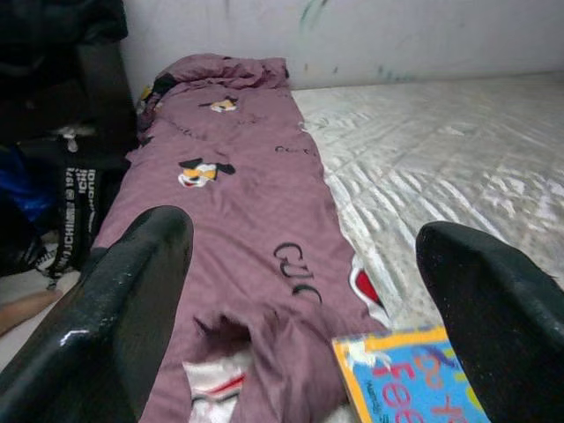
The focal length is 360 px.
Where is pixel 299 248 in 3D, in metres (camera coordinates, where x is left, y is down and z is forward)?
(-0.025, 0.056, 0.520)

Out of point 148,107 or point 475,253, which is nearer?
point 475,253

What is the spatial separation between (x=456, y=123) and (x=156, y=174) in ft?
2.744

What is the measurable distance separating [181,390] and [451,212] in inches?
20.97

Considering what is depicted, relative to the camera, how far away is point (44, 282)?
1095 millimetres

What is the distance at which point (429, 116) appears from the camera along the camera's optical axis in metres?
1.095

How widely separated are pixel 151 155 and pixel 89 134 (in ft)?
1.126

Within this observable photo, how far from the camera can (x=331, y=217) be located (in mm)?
592

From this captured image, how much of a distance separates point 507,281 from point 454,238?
0.018 meters

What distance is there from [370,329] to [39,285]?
1079mm

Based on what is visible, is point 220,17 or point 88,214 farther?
point 220,17

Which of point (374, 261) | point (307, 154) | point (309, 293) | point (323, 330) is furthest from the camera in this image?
point (307, 154)

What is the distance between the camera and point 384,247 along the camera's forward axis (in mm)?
569

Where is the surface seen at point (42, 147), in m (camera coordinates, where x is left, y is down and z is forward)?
(0.696, -0.182, 1.043)

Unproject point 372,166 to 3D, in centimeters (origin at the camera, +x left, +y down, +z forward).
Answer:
(-20.5, -9.8, 81.0)

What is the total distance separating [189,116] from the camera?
1.058 metres

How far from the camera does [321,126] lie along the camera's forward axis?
1048 millimetres

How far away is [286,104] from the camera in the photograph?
1151mm

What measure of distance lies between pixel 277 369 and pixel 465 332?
249 millimetres

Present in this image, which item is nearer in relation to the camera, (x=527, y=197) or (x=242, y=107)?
(x=527, y=197)

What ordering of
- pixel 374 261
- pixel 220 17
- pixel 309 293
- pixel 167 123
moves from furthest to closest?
1. pixel 220 17
2. pixel 167 123
3. pixel 374 261
4. pixel 309 293

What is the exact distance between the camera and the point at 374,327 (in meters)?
0.414

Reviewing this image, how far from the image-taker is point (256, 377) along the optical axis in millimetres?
300
